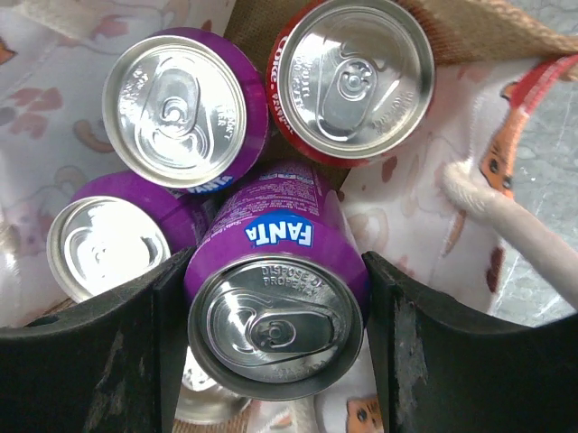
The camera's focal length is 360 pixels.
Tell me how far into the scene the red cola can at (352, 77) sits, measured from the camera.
0.121 m

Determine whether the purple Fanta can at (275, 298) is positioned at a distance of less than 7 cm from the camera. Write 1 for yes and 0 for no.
0

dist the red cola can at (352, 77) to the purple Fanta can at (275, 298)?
0.078 m

